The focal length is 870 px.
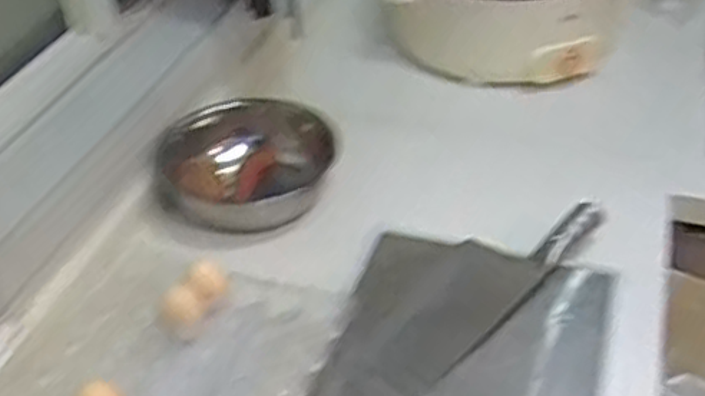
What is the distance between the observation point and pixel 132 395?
2.648ft

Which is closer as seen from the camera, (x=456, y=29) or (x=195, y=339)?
(x=195, y=339)

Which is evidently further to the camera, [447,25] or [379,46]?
[379,46]

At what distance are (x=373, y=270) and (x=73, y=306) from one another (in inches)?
12.52

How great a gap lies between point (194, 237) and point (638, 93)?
58.7 centimetres

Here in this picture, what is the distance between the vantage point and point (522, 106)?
4.460 feet

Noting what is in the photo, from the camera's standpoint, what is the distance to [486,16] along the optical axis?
1.226 m

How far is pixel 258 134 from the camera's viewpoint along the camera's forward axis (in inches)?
45.68

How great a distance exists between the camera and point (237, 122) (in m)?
1.167

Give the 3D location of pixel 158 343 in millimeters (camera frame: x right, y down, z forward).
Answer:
(-194, 145, 860)

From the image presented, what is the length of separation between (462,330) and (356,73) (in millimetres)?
940

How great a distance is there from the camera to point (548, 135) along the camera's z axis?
1394 mm

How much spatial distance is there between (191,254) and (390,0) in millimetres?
687

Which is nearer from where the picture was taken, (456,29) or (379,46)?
(456,29)

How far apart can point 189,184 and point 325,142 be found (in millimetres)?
185

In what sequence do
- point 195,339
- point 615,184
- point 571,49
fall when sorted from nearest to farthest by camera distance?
1. point 195,339
2. point 571,49
3. point 615,184

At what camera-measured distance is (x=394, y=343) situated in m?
0.847

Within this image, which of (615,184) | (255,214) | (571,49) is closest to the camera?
(255,214)

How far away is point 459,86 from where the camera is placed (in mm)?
1427

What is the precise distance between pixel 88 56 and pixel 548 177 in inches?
29.95

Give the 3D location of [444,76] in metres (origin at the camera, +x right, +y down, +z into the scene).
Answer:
(0.154, -0.203, 1.461)

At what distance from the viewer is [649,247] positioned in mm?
1325

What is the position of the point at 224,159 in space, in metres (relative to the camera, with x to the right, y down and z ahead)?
(-0.175, -0.052, 1.180)
